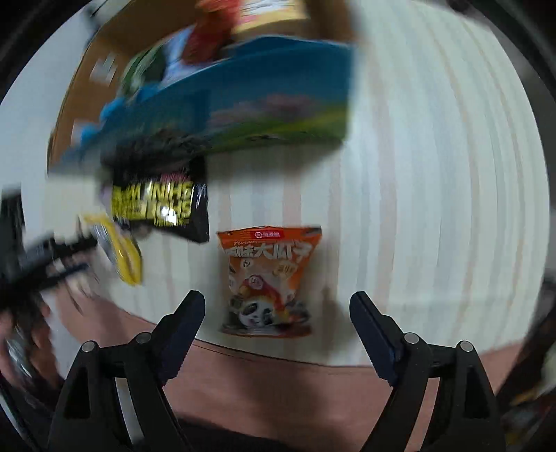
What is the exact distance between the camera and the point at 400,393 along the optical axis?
4.0 centimetres

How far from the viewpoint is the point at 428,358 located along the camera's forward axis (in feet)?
0.17

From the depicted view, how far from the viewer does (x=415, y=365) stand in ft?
0.16
